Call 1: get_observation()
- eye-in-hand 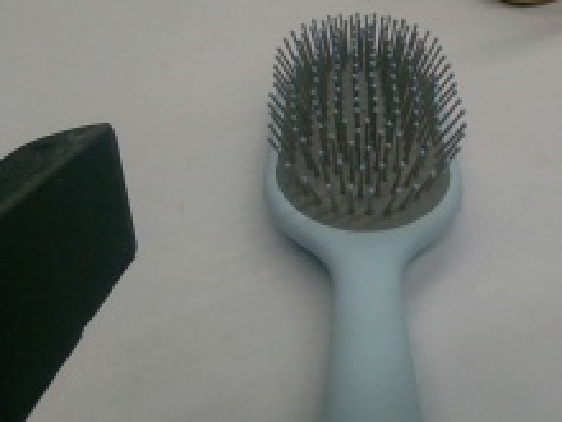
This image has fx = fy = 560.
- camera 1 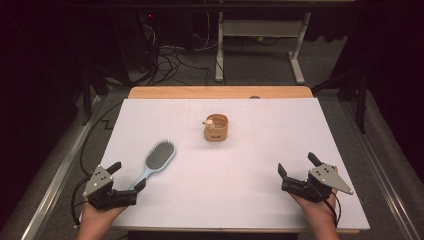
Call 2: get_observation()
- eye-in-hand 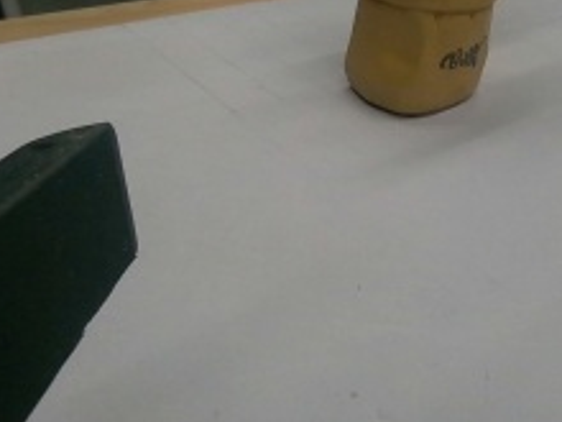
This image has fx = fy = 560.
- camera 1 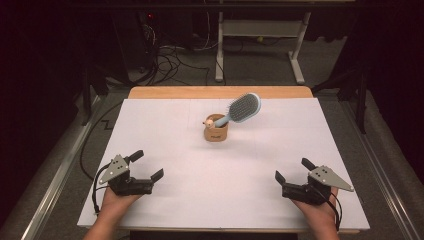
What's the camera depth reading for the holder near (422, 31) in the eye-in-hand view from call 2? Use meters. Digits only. 0.271
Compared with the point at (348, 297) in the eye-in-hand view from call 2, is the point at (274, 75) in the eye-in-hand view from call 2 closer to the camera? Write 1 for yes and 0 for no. 0
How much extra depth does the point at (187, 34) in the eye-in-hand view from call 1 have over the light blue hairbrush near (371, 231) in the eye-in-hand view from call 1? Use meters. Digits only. 0.135
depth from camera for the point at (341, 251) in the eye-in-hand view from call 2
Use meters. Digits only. 0.217
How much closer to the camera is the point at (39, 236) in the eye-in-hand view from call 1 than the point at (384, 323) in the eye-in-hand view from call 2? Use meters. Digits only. 0.114
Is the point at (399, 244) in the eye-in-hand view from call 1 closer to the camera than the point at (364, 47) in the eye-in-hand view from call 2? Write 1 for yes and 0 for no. 1
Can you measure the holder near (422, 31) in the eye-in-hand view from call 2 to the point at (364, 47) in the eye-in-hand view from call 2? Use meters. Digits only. 0.036
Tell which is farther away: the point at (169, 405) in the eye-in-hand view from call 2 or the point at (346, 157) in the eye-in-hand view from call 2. point at (346, 157) in the eye-in-hand view from call 2
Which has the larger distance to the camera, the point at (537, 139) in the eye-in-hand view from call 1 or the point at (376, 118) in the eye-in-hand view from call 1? point at (537, 139) in the eye-in-hand view from call 1
